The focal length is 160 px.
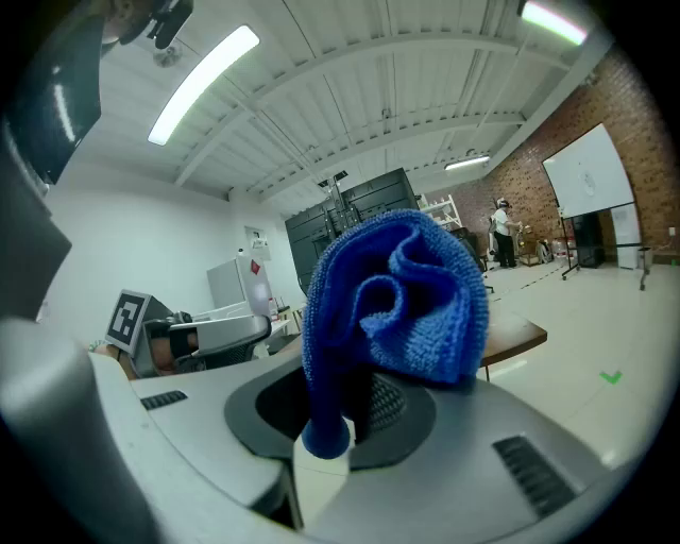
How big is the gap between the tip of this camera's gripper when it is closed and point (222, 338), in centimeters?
10.4

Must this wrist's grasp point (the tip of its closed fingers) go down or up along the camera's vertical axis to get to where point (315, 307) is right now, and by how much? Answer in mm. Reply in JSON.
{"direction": "up", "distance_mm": 35}

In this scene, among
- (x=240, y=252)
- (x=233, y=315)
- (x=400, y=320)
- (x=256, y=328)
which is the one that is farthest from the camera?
(x=240, y=252)

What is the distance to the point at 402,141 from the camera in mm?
2265

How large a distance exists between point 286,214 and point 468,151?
14.760 ft

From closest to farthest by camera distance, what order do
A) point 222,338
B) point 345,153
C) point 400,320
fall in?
1. point 400,320
2. point 222,338
3. point 345,153

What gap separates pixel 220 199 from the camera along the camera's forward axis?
2.166m

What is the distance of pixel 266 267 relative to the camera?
2641 millimetres

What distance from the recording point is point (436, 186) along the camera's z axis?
3.482m

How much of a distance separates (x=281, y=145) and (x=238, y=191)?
1157mm

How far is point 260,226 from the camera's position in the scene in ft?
9.068

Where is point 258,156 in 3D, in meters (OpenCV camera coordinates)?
(-1.152, -1.685, 1.960)

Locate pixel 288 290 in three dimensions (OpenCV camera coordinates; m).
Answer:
(-0.913, 0.396, 2.982)

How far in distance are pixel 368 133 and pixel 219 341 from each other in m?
2.917

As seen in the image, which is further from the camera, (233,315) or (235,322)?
(233,315)

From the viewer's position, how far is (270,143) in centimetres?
180.7

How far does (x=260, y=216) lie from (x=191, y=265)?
1.629 metres

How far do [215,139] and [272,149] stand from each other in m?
0.861

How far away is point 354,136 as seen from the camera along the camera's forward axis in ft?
6.652

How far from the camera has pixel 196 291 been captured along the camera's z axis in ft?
5.012

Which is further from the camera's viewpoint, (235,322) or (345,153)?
(345,153)

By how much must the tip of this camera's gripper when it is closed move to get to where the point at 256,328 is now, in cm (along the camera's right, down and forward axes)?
(-7.4, 0.7, 4.2)

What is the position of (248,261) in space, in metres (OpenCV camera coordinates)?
(-1.046, -0.095, 1.766)

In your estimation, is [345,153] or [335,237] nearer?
[335,237]

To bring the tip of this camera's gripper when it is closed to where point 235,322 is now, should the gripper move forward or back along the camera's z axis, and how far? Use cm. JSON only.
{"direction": "forward", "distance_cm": 3.5}

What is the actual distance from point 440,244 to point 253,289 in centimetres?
196.3

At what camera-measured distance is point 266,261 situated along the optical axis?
105.31 inches
